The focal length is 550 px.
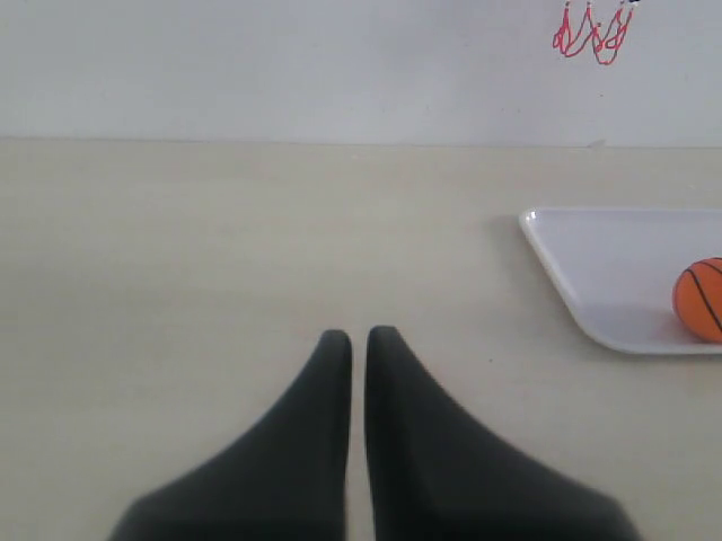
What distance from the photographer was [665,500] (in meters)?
0.304

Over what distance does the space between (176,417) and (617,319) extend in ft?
1.052

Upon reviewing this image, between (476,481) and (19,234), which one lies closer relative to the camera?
(476,481)

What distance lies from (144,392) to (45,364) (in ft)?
0.244

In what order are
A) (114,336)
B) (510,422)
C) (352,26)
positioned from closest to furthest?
(510,422) < (114,336) < (352,26)

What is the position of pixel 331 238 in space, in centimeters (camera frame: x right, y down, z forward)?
(-2.5, -0.7, 50.4)

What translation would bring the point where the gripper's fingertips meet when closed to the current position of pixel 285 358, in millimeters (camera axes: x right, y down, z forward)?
(-51, 45, 257)

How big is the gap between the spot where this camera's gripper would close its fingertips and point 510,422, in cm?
25.0

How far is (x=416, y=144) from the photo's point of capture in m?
0.704

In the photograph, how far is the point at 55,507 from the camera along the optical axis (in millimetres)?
288

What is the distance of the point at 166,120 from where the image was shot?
669 millimetres

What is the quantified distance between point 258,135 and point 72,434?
0.440m

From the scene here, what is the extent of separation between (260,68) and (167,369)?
15.40 inches

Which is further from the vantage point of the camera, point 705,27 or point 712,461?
point 705,27

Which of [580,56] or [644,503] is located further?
[580,56]

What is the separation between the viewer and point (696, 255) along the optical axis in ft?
1.636

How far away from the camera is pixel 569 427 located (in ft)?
1.110

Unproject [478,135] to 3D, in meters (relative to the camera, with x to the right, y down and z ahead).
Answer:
(0.152, -0.139, 0.703)

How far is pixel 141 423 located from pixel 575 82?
1.944 ft

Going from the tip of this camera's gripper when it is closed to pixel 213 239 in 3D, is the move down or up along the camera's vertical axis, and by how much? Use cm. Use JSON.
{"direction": "up", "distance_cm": 3.7}

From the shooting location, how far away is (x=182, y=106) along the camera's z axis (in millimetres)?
659

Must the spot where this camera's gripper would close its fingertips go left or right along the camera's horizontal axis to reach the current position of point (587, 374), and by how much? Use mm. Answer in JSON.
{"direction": "right", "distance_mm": 151}

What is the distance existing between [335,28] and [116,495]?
0.497 m

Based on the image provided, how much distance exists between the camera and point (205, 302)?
16.65 inches

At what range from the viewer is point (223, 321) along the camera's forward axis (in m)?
0.406

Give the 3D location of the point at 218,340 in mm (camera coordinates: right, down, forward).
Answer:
(-98, 67, 390)

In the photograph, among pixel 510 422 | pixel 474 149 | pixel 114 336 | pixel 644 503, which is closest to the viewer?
pixel 644 503
